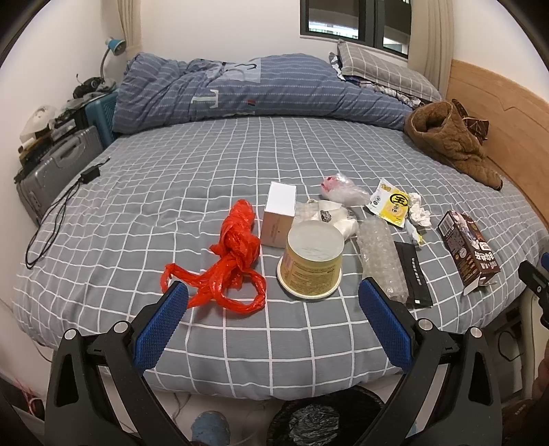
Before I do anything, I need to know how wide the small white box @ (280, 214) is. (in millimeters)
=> about 39 millimeters
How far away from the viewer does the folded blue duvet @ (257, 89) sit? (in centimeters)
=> about 75.6 centimeters
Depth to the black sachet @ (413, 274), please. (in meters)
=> about 0.255 meters
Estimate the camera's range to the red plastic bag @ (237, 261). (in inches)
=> about 9.7 inches
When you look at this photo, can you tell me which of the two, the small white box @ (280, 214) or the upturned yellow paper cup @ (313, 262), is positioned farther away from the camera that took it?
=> the small white box
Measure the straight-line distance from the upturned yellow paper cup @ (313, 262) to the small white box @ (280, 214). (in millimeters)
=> about 85 millimeters
